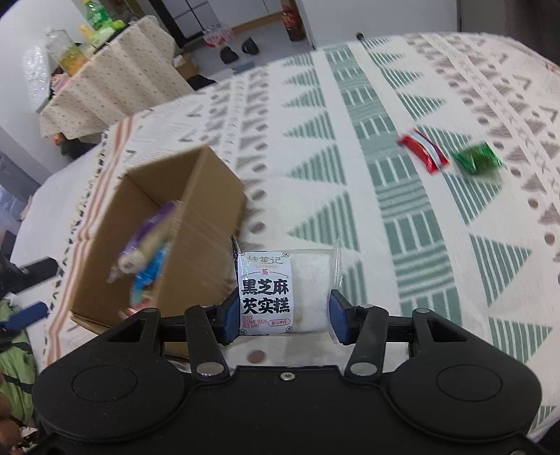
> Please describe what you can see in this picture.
A black gripper is at a white packet with a black label printed with Chinese characters, over a table with a green and white patterned cover that also holds an open brown box, a small red packet and a small green one.
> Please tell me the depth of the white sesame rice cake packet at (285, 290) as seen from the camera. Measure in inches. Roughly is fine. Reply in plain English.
5 in.
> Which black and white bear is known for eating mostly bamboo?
The giant panda
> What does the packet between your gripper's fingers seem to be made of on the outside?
Clear plastic film
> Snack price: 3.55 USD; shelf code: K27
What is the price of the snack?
The snack costs 3.55 USD.
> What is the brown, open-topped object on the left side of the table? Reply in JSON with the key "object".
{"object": "box"}
